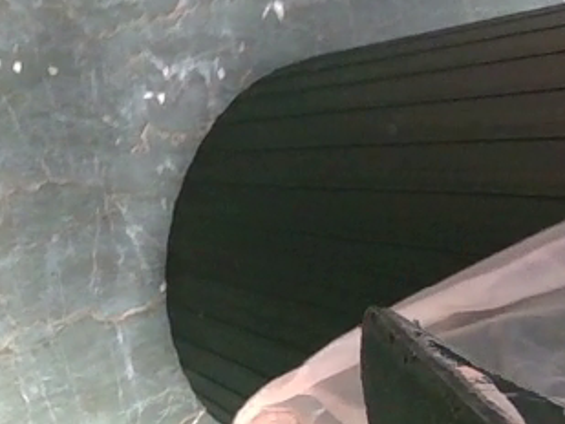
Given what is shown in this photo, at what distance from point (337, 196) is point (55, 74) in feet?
0.358

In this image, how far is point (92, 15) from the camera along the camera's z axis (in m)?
0.281

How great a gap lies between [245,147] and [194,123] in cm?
3.4

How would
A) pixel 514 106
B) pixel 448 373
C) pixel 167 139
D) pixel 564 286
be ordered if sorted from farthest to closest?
pixel 167 139 > pixel 514 106 > pixel 564 286 > pixel 448 373

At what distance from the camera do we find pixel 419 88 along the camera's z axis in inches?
9.73

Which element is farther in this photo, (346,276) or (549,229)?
(346,276)

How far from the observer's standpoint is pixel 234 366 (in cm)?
28.3

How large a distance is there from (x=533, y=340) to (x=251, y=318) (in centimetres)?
11.3

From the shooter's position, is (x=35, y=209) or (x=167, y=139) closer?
(x=35, y=209)

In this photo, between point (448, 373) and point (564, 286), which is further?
point (564, 286)

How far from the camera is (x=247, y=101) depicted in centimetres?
31.8

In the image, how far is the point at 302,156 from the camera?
266 millimetres

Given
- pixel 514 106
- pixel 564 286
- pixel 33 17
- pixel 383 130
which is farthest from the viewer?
pixel 33 17

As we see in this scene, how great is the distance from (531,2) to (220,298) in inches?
11.41

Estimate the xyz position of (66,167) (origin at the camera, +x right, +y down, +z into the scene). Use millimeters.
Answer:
(-78, -16, 278)

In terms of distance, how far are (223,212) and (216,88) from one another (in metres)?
0.061

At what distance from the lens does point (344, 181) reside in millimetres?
245

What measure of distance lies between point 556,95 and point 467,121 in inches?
0.95

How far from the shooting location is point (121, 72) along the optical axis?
0.291 metres

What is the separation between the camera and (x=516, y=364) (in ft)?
0.577

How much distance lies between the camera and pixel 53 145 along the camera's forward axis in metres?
0.274

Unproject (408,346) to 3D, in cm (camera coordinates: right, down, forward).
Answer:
(1.9, 2.1, 12.6)

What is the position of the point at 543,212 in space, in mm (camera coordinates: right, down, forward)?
(59, 0, 192)
